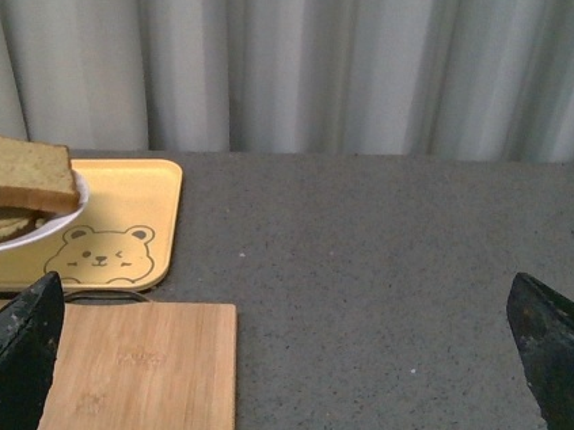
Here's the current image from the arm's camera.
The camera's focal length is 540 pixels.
Question: What's the depth to the bamboo cutting board at 140,403? Reply in plain English.
Answer: The bamboo cutting board at 140,403 has a depth from the camera of 0.379m.

Question: On which side, left or right, of the fingers is the bamboo cutting board at 140,403? Reply in plain English.
Answer: With the gripper as reference, the bamboo cutting board at 140,403 sits to the left.

